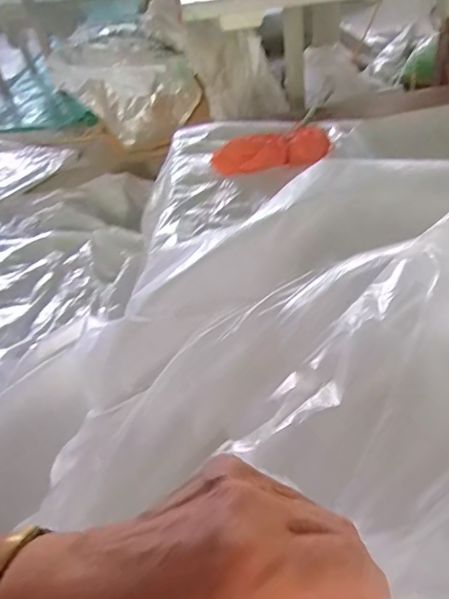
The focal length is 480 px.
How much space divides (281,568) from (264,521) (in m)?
0.016

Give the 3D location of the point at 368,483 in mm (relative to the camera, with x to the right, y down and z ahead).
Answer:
(85, 108, 289)

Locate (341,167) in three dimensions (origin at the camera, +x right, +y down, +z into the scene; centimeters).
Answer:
(11.9, -13.4, 46.7)

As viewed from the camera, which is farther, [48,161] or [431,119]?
[48,161]

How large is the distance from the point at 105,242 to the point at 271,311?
120.2cm

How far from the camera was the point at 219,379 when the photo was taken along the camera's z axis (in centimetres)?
45.9

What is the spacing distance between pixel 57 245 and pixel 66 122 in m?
0.988

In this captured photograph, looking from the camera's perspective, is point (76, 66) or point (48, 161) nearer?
point (76, 66)

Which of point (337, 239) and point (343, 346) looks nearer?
point (343, 346)

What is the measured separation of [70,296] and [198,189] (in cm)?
66.1

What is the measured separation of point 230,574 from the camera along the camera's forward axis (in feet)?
0.536

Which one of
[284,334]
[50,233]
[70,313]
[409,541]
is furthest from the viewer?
[50,233]

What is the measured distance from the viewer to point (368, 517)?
0.936 feet

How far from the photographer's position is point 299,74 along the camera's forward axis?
1450 millimetres

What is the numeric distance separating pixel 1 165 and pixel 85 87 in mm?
581

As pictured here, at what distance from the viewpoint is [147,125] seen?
183.5cm

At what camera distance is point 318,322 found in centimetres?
40.4

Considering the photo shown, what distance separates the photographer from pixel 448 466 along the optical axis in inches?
11.35

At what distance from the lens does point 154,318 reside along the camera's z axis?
2.017 ft

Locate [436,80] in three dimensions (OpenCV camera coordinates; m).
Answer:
(0.790, -0.816, 1.665)

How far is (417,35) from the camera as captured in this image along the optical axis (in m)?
2.108

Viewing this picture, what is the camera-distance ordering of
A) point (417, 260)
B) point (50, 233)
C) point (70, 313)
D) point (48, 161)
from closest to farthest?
1. point (417, 260)
2. point (70, 313)
3. point (50, 233)
4. point (48, 161)

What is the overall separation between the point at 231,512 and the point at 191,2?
1.201m
